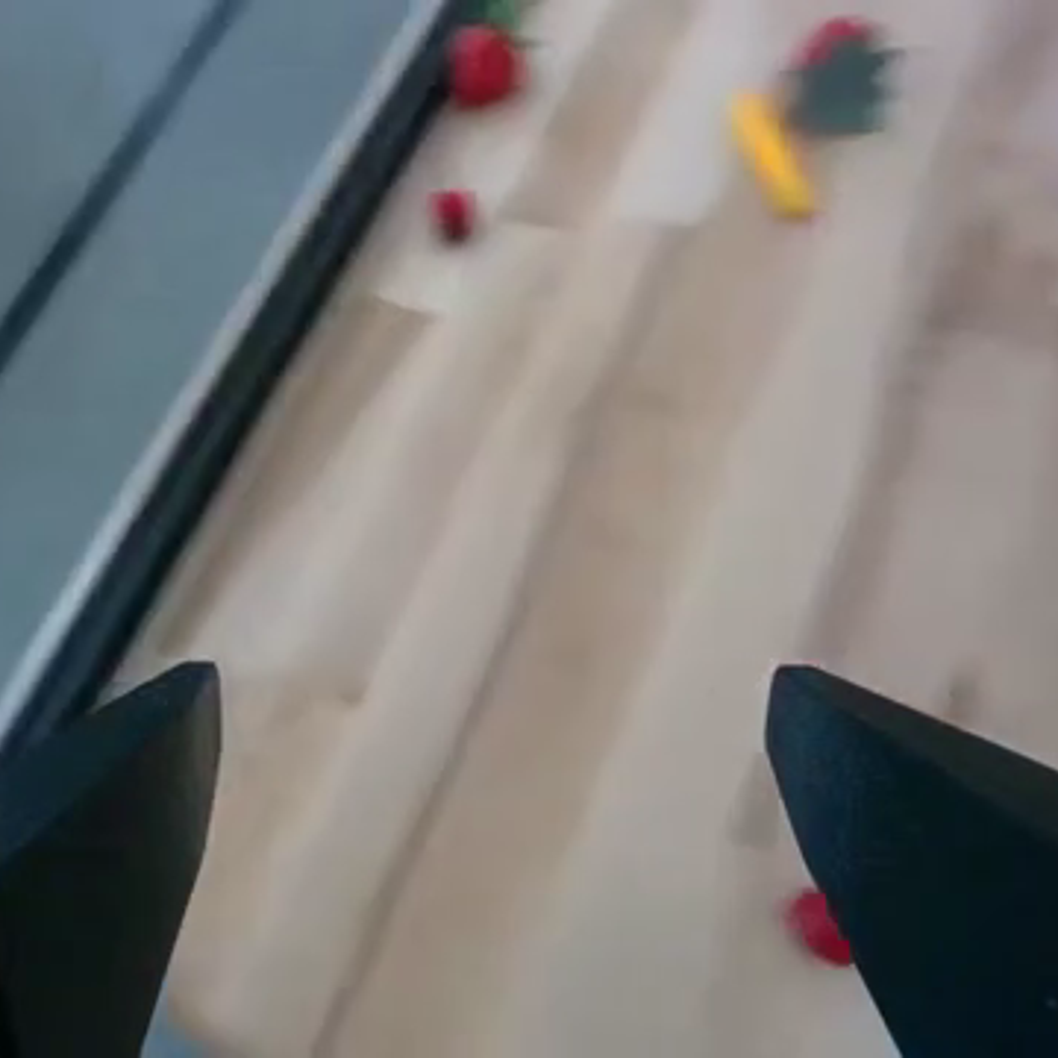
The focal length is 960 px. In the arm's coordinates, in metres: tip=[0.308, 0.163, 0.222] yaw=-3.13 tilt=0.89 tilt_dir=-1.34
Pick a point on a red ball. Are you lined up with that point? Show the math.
Red ball: pixel (451, 204)
Spot straight below the gripper: (630, 933)
Offset right in the image: about -0.039 m
Offset up in the image: about 0.285 m
Image right, in the arm's axes = (cos(yaw), sin(yaw)) = (cos(-3.13), sin(-3.13)) = (-1.000, -0.012)
Image up, in the arm's axes = (-sin(yaw), cos(yaw)) = (0.012, -1.000)
Move = offset right * image right + offset up * image up = -0.039 * (-1.000, -0.012) + 0.285 * (0.012, -1.000) = (0.042, -0.285) m
New position = tip + move = (0.308, 0.163) + (0.042, -0.285) = (0.350, -0.122) m
Length of the move = sqrt(0.042^2 + (-0.285)^2) = 0.288 m
Lined up (within 0.02 m)? 0.288 >= 0.02, so no
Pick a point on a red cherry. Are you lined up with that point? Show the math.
Red cherry: pixel (483, 54)
Spot straight below the gripper: (630, 933)
Offset right in the image: about -0.019 m
Offset up in the image: about 0.359 m
Image right, in the arm's axes = (cos(yaw), sin(yaw)) = (cos(-3.13), sin(-3.13)) = (-1.000, -0.012)
Image up, in the arm's axes = (-sin(yaw), cos(yaw)) = (0.012, -1.000)
Move = offset right * image right + offset up * image up = -0.019 * (-1.000, -0.012) + 0.359 * (0.012, -1.000) = (0.023, -0.359) m
New position = tip + move = (0.308, 0.163) + (0.023, -0.359) = (0.331, -0.196) m
Length of the move = sqrt(0.023^2 + (-0.359)^2) = 0.360 m
Lined up (within 0.02 m)? 0.360 >= 0.02, so no
